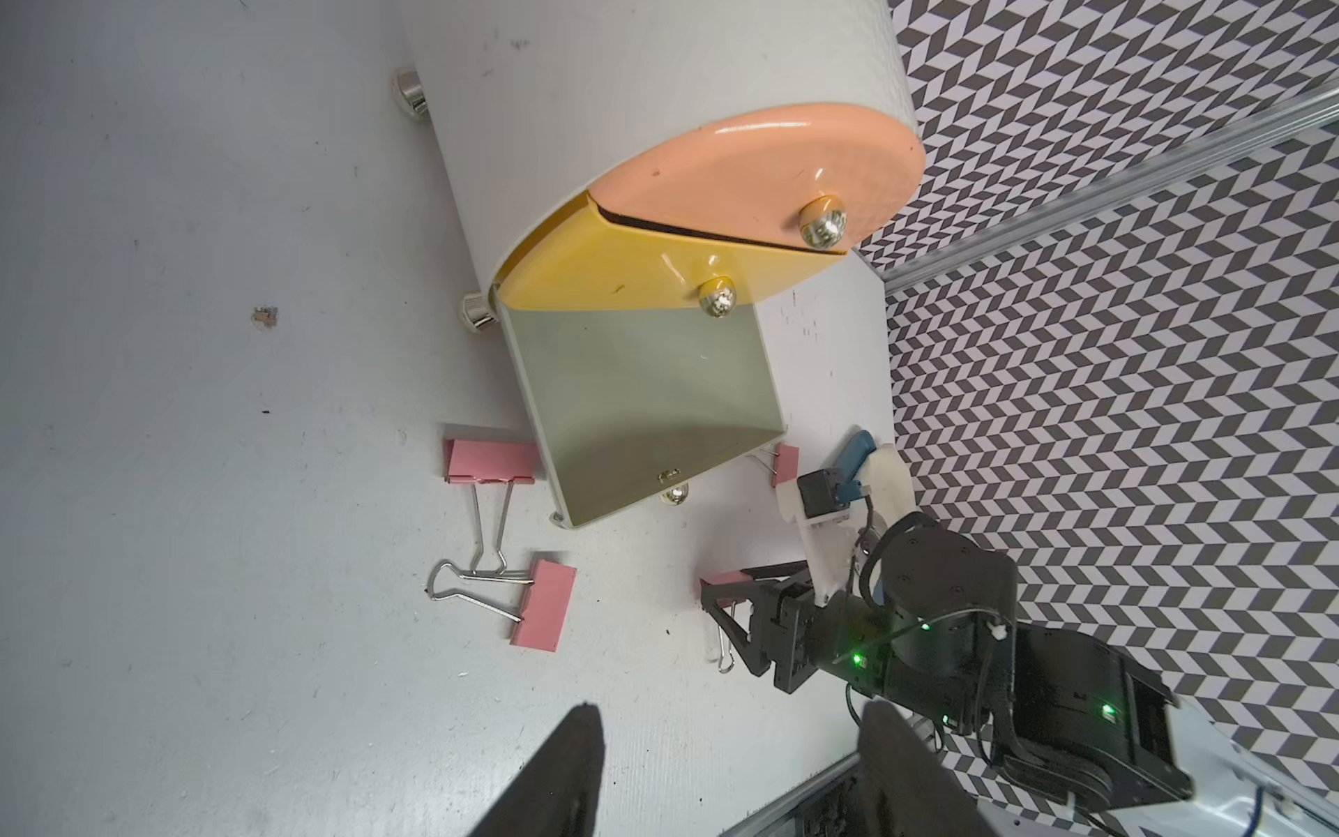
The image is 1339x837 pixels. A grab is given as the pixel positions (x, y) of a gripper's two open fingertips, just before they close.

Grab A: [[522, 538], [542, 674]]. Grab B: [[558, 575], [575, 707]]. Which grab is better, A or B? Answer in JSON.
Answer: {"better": "A", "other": "finger_hits_object"}

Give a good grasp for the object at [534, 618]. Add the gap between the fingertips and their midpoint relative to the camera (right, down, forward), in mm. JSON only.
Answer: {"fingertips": [[524, 657], [550, 550]], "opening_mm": 65, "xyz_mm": [-113, 97, 315]}

